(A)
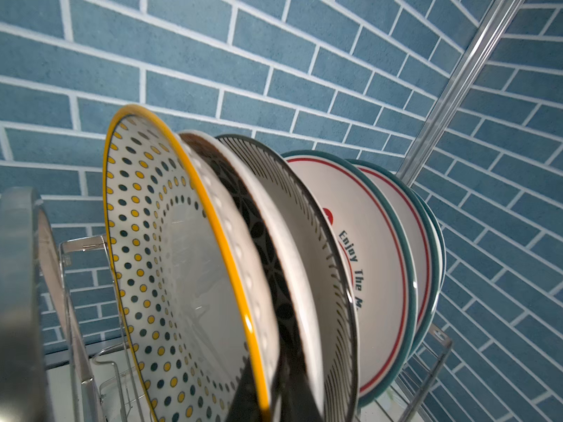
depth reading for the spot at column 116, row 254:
7 inches.
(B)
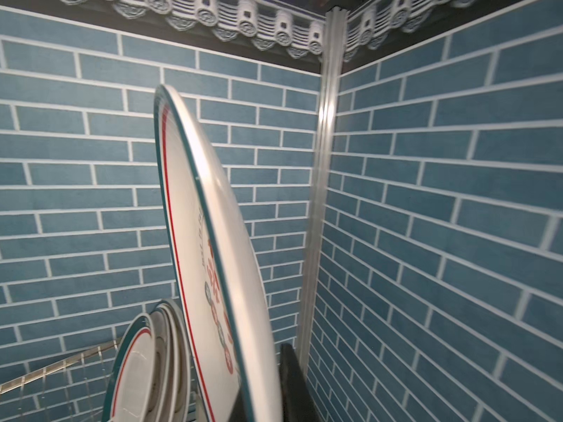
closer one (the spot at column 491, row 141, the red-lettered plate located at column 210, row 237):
The red-lettered plate located at column 210, row 237.
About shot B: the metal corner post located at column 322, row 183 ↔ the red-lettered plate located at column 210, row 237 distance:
23 inches.
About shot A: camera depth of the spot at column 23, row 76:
9 inches.
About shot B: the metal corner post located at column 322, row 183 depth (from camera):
24 inches.
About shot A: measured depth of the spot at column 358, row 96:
17 inches.
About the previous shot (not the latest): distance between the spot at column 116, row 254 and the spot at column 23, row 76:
8 inches.
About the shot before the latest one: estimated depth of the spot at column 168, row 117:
12 inches.
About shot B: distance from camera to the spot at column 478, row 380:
13 inches.
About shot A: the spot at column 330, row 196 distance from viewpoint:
8 inches.
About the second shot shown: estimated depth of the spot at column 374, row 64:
19 inches.
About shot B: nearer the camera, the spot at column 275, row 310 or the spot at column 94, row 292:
The spot at column 94, row 292.
